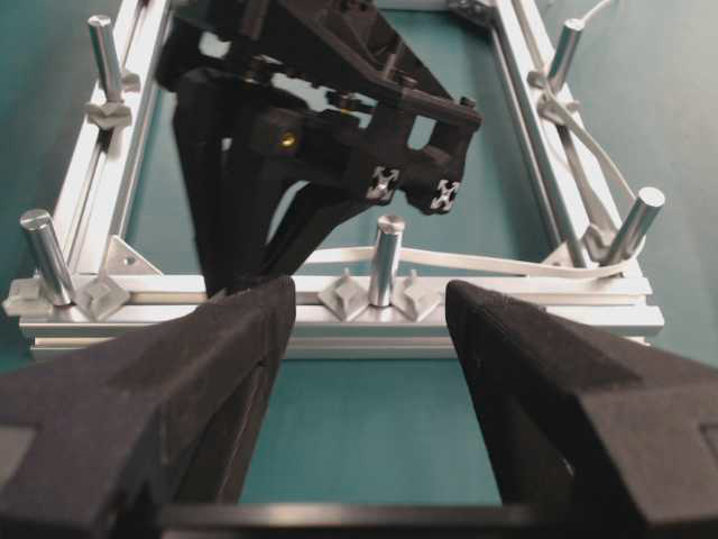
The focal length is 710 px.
Prompt: Of the point at (656, 477) and the point at (595, 42), which sits deeper in the scene? Tell me briefly.
Response: The point at (595, 42) is further away.

Prompt: Is the point at (618, 453) nearer than 2 inches to the camera or not? (yes/no)
Response: No

Prompt: If you measured from the camera, would the point at (581, 372) or the point at (120, 98) be closer? Tell me briefly.
Response: It looks like the point at (581, 372) is nearer.

Prompt: is the point at (656, 400) closer than 4.4 inches to the camera
(yes/no)
Response: Yes

Prompt: Estimate the distance between the camera and the point at (28, 407). Roughly is fine. Tell me briefly.
Response: Looks like 3 inches.

